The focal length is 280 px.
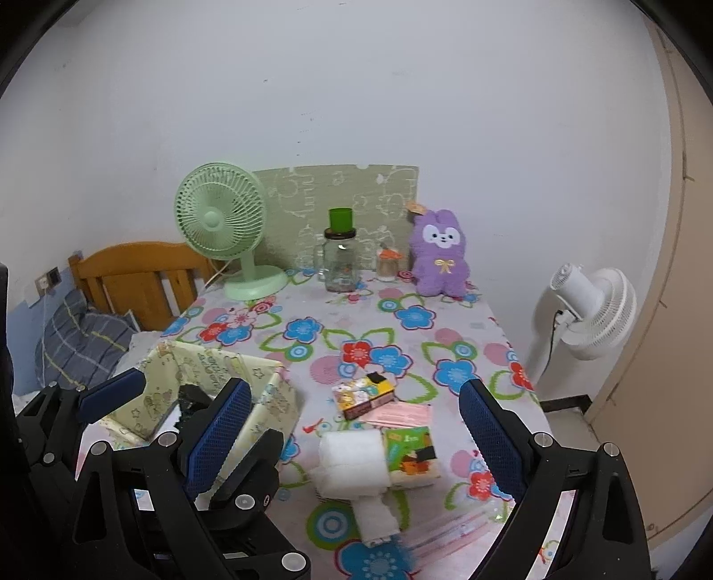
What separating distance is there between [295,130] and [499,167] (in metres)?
0.53

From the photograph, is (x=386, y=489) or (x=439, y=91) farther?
(x=439, y=91)

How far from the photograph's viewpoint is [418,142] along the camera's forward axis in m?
0.57

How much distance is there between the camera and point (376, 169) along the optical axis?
61.8 cm

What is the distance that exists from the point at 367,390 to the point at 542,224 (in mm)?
694

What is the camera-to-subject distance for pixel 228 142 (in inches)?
23.23

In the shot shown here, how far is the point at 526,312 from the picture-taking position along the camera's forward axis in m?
0.78

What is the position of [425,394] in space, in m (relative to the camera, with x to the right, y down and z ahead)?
(0.100, 0.124, 0.364)

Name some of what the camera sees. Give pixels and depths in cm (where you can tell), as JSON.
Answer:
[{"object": "folded white towel", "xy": [352, 464], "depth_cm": 24.9}, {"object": "pale yellow fabric box", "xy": [276, 402], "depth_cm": 26.5}, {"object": "white fan", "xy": [593, 308]}, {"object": "smaller white roll", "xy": [377, 518], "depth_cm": 20.4}, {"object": "small carton", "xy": [363, 395], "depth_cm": 32.8}, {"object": "purple plush rabbit", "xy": [441, 254], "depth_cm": 58.6}]

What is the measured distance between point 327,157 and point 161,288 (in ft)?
2.40

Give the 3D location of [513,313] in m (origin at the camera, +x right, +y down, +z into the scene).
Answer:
(0.513, 0.026, 0.782)

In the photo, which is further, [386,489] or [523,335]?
[523,335]

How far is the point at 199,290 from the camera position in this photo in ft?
2.70

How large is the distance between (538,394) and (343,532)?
1169 millimetres

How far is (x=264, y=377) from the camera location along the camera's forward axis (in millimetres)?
296

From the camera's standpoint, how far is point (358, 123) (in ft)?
1.84

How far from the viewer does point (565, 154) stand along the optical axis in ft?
1.69

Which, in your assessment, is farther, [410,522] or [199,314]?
[199,314]
